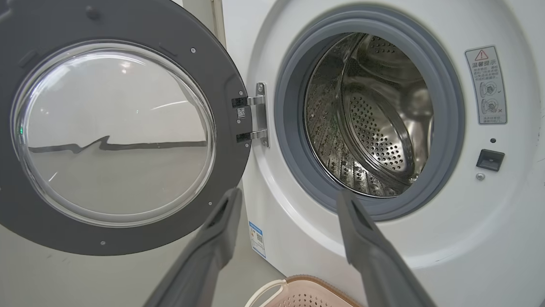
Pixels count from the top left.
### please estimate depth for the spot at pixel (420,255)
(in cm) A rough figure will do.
about 34 centimeters

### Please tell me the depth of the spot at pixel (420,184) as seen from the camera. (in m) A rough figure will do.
about 0.32 meters

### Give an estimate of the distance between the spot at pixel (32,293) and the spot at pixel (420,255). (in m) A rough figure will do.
about 0.97 meters

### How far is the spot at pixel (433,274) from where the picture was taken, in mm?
about 319 millimeters

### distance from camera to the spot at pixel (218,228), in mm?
about 76 millimeters

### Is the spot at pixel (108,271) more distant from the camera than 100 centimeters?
no

